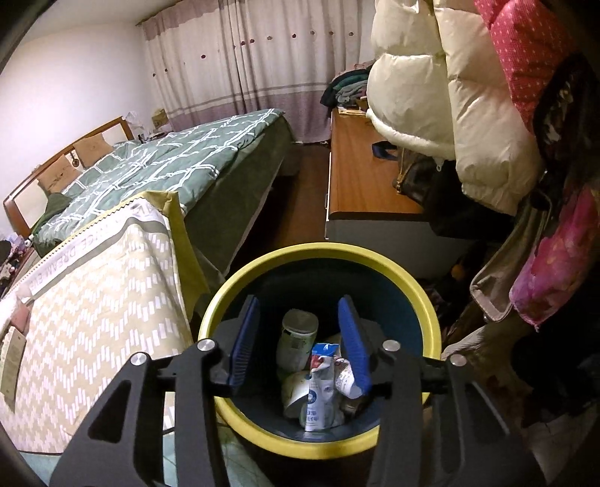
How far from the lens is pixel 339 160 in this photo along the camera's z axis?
2.628 feet

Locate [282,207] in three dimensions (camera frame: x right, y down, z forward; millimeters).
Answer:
(-117, -283, 1713)

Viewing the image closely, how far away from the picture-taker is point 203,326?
20.7cm

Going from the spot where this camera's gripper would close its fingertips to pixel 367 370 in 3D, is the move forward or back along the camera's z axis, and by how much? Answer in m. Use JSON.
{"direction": "back", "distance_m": 0.063}

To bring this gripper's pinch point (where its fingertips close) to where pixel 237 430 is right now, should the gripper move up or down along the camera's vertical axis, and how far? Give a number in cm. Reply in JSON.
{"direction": "down", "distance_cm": 10.7}

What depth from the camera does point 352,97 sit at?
1608 mm

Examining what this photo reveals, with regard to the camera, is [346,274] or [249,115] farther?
[249,115]

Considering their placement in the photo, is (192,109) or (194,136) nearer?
(194,136)

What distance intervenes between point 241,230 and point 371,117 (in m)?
0.799

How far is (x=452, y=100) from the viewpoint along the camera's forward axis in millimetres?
154

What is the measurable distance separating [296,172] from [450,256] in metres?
1.804

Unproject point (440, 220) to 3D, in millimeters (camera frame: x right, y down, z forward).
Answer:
(238, -41, 329)

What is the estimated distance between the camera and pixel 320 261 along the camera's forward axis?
0.284m

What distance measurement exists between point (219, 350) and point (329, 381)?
0.235 meters

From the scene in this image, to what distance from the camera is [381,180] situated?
25.62 inches

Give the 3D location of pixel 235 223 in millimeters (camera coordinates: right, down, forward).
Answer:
(-277, -98, 1000)

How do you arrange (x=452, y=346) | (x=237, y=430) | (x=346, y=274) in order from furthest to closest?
(x=452, y=346)
(x=346, y=274)
(x=237, y=430)

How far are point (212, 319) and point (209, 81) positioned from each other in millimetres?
3156

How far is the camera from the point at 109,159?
1.607m

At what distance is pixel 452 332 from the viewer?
46.5cm

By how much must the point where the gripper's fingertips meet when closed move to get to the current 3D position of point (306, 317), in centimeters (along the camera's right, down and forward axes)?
(1.2, 6.4, 18.1)

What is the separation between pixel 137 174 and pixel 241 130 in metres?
0.711

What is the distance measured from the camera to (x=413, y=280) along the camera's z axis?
0.732ft

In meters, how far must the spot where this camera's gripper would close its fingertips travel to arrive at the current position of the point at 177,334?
0.117

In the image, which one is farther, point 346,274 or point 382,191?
point 382,191

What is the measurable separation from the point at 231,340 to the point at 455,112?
25.7 centimetres

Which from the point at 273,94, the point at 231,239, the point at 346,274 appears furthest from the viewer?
the point at 273,94
